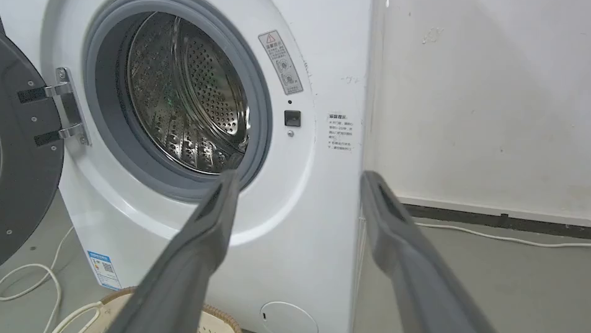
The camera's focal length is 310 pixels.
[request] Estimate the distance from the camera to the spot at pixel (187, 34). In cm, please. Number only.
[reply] 65.6
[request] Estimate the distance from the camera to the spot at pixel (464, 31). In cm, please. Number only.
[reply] 73.9
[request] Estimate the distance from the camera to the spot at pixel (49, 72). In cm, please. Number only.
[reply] 50.5
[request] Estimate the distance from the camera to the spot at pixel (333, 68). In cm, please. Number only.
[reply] 34.9
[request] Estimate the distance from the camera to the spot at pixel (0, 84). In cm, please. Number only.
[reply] 42.7
